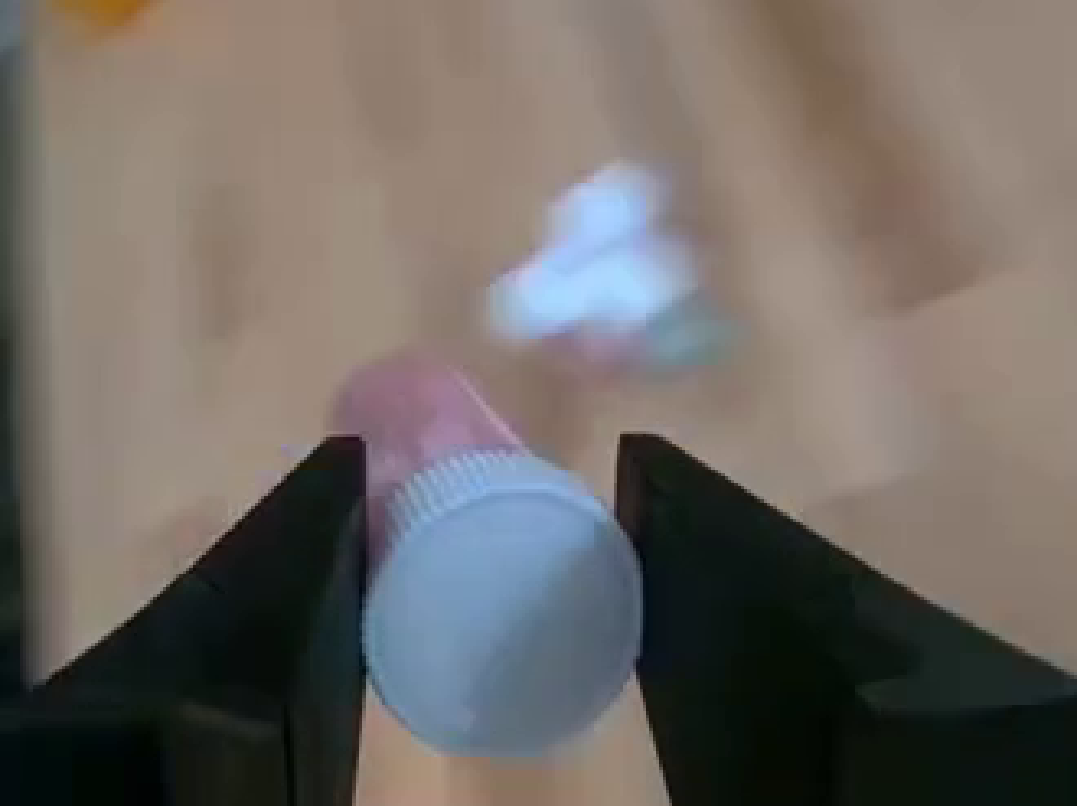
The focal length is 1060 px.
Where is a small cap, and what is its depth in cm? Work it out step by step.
Pixel: (504, 608)
Edges: (502, 451), (502, 755)
Apparent size = 755 - 451 = 304 px
True size ~ 2.6 cm
Distance = focal length * true size / apparent size = 1060 * 2.6 / 304 = 9.1 cm
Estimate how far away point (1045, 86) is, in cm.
33.9
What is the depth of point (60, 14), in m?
0.609
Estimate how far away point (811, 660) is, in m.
0.063
